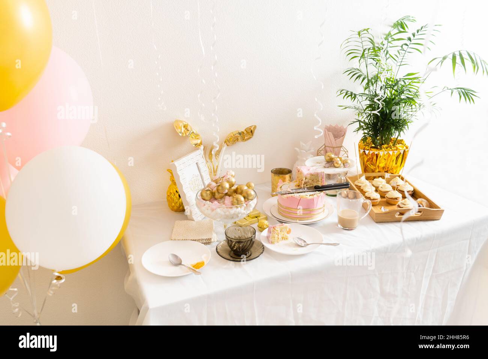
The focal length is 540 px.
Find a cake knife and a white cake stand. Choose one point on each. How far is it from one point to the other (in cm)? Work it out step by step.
Cake knife: at (314, 189), depth: about 194.8 cm
White cake stand: at (330, 171), depth: about 206.4 cm
Offset in the image plane: about 10.0 cm
Depth offset = 206.4 - 194.8 = 11.6 cm
Straight-line distance = sqrt(offset in the image plane^2 + depth offset^2) = sqrt(10.0^2 + 11.6^2) = 15.3 cm
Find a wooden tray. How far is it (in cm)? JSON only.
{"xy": [395, 209], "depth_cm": 193.5}
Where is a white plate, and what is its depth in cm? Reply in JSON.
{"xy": [276, 216], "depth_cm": 196.9}
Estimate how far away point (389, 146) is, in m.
2.186
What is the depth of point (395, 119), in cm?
213.6
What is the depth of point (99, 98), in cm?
192.8
